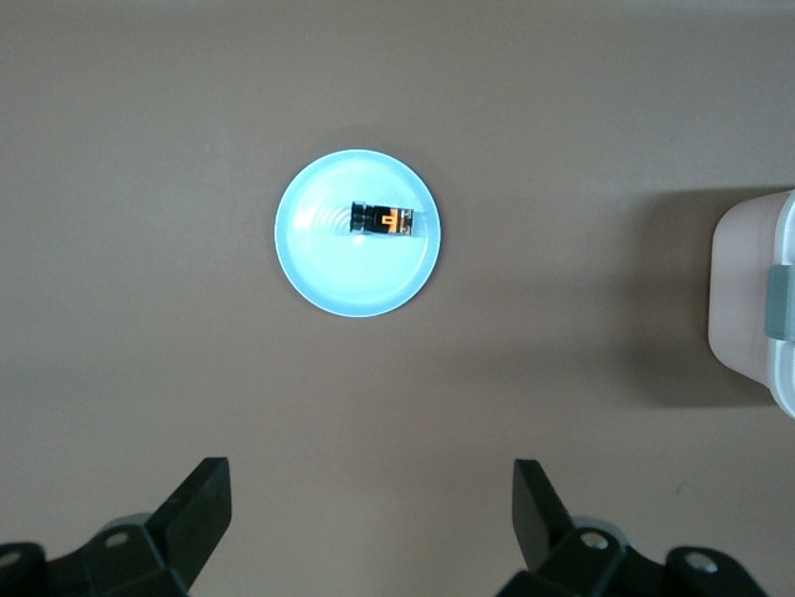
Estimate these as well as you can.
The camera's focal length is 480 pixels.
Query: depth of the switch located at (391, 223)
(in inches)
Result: 20.3 in
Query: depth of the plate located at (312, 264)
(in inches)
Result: 21.8 in
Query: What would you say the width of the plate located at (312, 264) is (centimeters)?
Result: 18.5 cm
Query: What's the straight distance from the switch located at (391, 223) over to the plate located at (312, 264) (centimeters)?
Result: 10.8 cm
